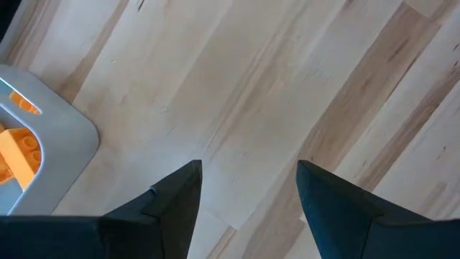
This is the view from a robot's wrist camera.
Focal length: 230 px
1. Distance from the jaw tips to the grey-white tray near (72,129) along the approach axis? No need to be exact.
Estimated 10 cm.
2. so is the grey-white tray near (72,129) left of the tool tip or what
Yes
